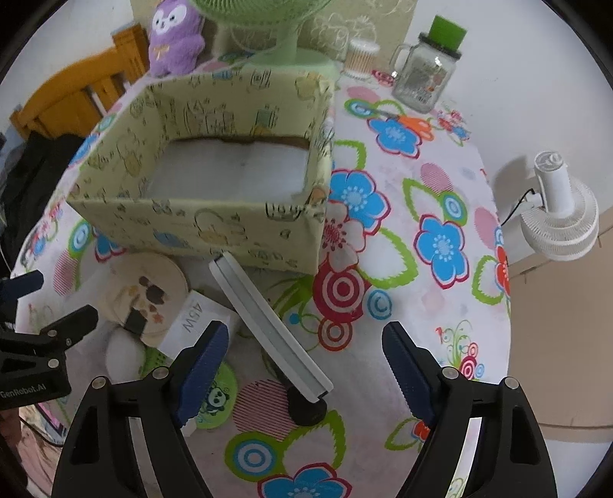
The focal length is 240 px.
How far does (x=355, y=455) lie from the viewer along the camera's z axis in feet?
0.510

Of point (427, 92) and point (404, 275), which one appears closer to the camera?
point (404, 275)

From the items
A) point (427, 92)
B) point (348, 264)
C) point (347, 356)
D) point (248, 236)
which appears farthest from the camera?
point (427, 92)

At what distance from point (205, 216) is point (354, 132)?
9.48 inches

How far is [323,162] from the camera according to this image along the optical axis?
125 mm

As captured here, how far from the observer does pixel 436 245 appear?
227 mm

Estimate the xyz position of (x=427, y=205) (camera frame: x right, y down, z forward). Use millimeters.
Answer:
(142, -66, 242)

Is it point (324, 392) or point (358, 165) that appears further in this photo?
point (358, 165)

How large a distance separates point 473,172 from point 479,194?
0.142ft

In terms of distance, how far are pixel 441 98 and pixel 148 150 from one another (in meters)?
0.534

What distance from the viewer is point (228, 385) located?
0.163 metres

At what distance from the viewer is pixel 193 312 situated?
0.158 metres

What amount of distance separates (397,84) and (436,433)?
446 millimetres

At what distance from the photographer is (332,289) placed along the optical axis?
20.3cm

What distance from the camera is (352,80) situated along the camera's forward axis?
0.321m

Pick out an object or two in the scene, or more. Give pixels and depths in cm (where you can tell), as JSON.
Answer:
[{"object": "long white bar", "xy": [268, 322], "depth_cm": 15.1}, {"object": "small black knob", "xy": [307, 410], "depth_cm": 16.3}, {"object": "box", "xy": [199, 222], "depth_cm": 12.3}, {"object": "glass mug jar", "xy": [425, 77]}]

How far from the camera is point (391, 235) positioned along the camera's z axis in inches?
8.82

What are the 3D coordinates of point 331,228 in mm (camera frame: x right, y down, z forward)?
(26, -32, 221)
